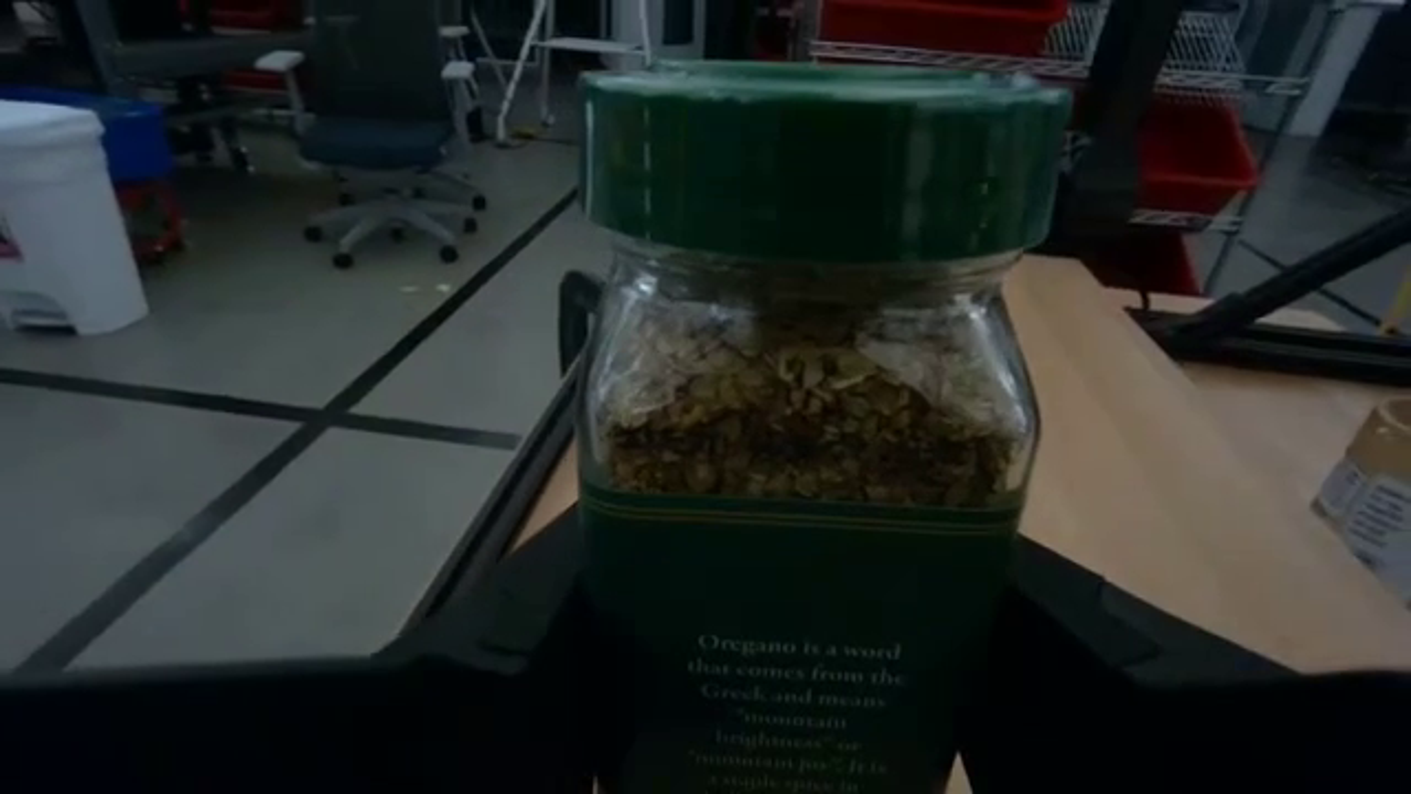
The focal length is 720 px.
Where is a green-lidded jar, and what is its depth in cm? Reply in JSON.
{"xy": [821, 197], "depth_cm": 5.7}
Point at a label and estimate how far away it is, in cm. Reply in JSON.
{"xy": [796, 614], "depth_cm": 7.2}
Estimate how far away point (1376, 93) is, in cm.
478.5
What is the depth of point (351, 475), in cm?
166.5
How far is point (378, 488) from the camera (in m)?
1.63
